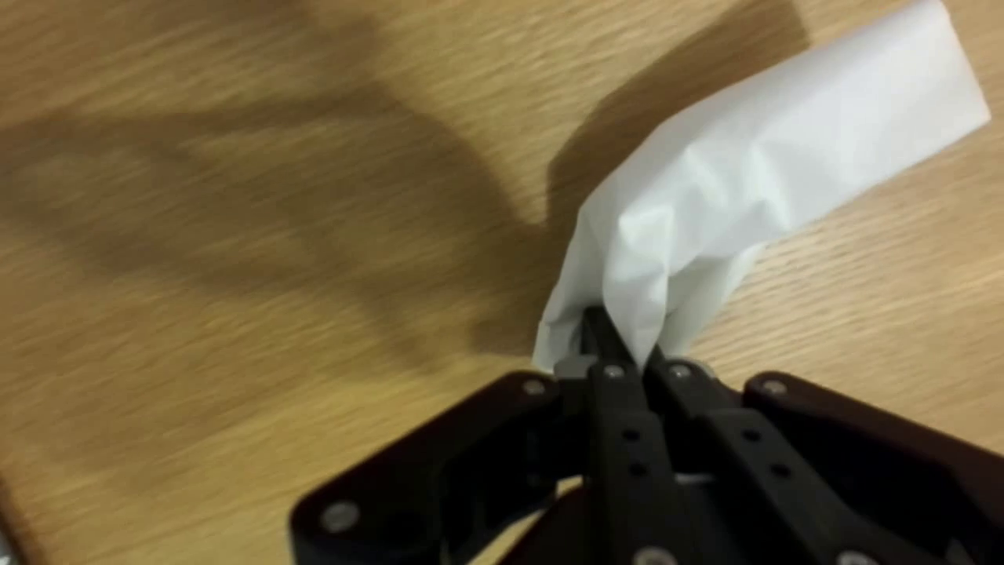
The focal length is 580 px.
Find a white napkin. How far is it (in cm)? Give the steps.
Pixel: (782, 146)
Opposite edges: (683, 110), (779, 237)
Size in the image = √((779 − 683)² + (237 − 110)²) = 159 px
Physical size ≈ 3.7 cm
Distance = focal length × physical size / size in the image = 580 × 3.7 / 159 = 13.5 cm
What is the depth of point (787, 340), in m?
0.180
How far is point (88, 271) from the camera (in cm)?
16.0
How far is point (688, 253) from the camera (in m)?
0.136
